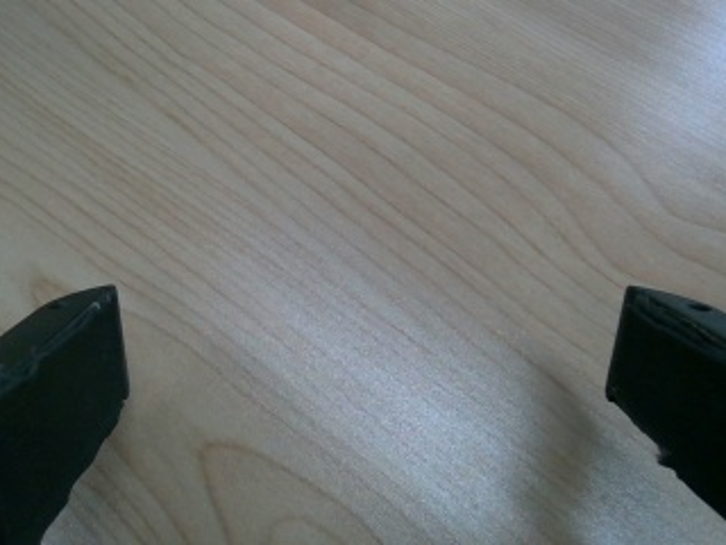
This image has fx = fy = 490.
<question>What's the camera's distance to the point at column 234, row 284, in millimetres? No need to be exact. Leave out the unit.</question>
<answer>114</answer>
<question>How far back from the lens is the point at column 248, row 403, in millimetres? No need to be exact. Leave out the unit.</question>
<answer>102</answer>
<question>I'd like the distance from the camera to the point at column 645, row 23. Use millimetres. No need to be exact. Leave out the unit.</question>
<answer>172</answer>
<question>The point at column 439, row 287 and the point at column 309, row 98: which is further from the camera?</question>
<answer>point at column 309, row 98</answer>
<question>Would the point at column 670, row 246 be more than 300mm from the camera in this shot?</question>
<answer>no</answer>
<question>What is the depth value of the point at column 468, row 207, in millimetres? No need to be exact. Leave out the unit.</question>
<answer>131</answer>
